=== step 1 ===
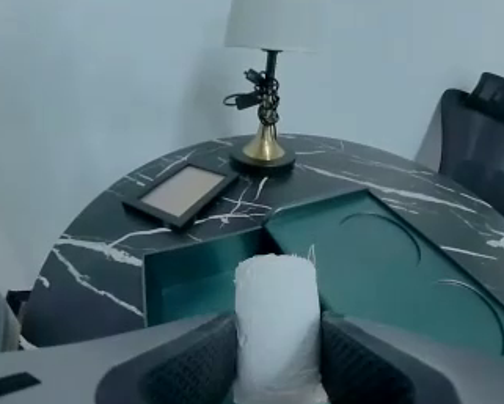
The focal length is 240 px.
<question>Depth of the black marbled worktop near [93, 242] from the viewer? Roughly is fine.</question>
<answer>28 centimetres.</answer>
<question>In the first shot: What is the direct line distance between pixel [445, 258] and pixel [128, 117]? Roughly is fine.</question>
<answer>71 centimetres.</answer>
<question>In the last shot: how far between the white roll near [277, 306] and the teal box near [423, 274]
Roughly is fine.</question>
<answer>16 centimetres.</answer>
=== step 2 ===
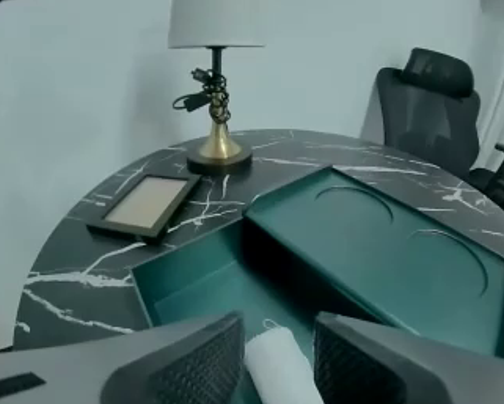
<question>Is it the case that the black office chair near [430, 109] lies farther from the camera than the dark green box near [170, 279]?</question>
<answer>Yes.</answer>
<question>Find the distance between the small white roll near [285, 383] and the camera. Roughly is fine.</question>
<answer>13 centimetres.</answer>
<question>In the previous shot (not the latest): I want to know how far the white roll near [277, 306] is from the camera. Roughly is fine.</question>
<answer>10 centimetres.</answer>
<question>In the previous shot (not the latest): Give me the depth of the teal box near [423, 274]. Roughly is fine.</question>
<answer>17 centimetres.</answer>
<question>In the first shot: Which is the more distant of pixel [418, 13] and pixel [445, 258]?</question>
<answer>Pixel [418, 13].</answer>
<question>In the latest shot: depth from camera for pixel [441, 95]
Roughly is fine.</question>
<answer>83 centimetres.</answer>
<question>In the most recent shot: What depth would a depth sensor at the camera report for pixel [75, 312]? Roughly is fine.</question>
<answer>20 centimetres.</answer>
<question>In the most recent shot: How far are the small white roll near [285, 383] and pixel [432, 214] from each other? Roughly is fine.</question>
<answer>36 centimetres.</answer>
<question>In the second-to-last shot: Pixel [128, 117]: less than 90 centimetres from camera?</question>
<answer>Yes.</answer>
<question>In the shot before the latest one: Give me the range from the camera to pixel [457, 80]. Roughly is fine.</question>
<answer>71 centimetres.</answer>
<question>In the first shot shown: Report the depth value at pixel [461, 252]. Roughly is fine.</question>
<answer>28 centimetres.</answer>
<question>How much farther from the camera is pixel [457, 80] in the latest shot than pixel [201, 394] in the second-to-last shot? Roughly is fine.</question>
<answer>68 centimetres.</answer>
